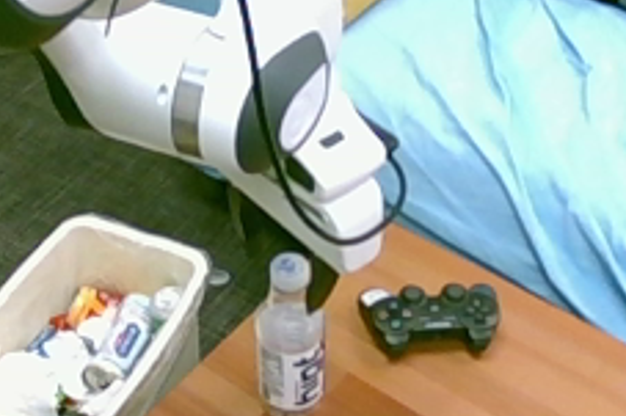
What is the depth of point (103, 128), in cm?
72.4
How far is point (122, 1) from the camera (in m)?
0.50
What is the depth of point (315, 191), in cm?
78.1
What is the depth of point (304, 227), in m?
0.85
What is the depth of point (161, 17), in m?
0.70
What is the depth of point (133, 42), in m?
0.69
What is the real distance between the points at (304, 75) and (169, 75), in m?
0.09
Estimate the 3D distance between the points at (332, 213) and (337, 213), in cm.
0.4
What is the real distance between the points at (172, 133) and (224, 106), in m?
0.05
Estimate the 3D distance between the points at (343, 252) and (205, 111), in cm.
19.2
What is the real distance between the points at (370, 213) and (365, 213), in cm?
0.6
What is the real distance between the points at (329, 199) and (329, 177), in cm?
1.9
